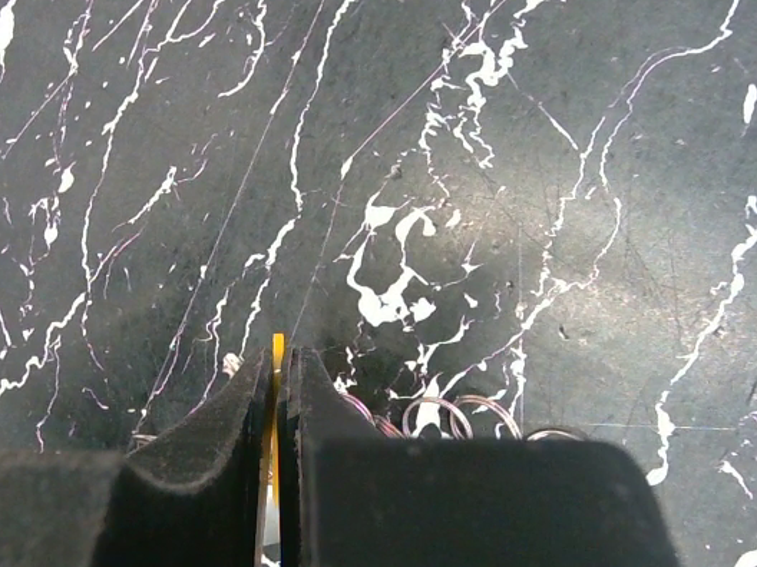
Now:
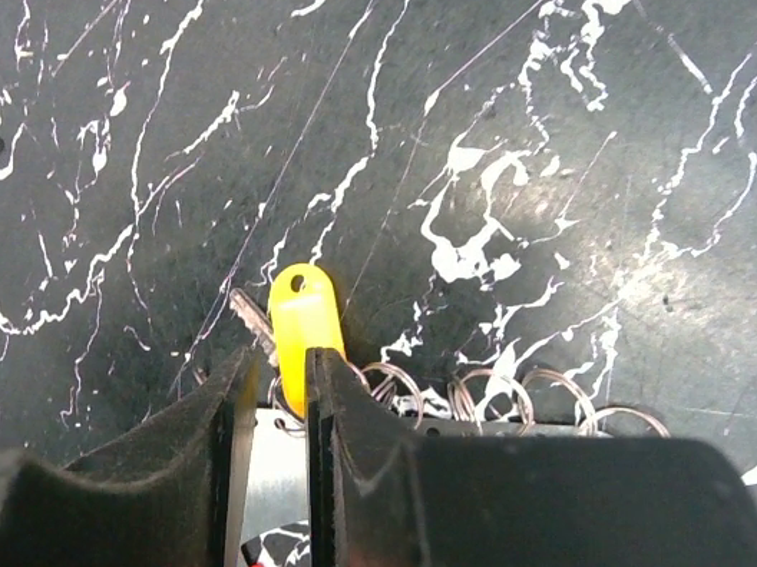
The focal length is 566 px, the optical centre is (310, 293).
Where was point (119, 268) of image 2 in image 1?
[75, 333]
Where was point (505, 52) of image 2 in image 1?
[405, 121]
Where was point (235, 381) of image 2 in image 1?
on the gripper
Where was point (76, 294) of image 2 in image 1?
[35, 360]
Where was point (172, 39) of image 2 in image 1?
[113, 121]
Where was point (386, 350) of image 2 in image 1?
hidden
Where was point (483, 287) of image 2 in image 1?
[406, 328]
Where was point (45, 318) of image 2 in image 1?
[5, 386]
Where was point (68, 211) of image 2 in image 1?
[23, 283]
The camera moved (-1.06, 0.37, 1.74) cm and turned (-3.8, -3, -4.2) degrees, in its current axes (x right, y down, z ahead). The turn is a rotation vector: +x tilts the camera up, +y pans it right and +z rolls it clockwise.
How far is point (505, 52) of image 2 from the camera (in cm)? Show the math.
Same point in image 1: (405, 121)
Lens distortion: small
With the camera's turn undone = (405, 121) rotated by (3.8, 3, 4.2) degrees = (452, 86)
Shift in x = 452 - 505 = -53 px
Pixels from centre = 452 - 310 = 142 px
Depth = (focal length × move right - pixels from centre × move ahead) / shift = (566 × (-1.06) - 142 × 1.74) / (-53) = (-599.96 - 247.08) / (-53) = -847.04 / (-53) = 16.0 cm
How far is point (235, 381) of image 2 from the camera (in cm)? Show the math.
Same point in image 1: it moves with the camera, so can't triangulate
Depth ≈ 11.4 cm
